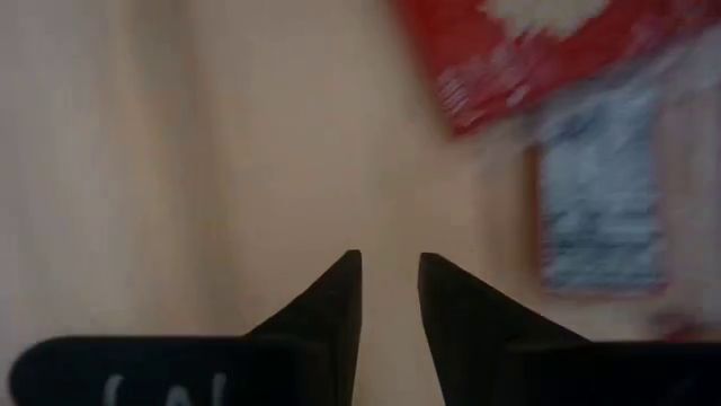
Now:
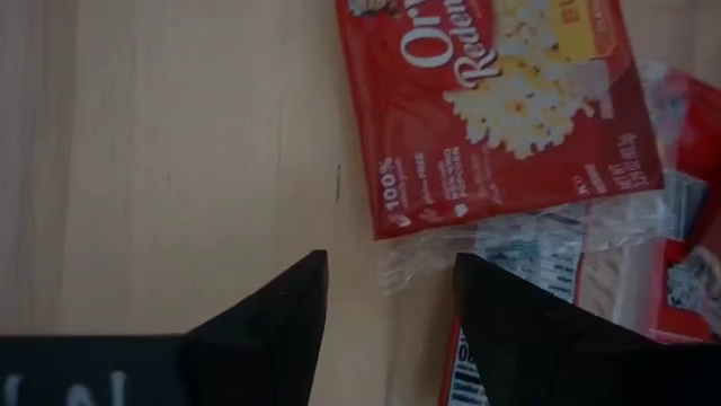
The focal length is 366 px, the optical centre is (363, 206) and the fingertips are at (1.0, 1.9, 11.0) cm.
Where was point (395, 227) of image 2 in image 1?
[462, 128]
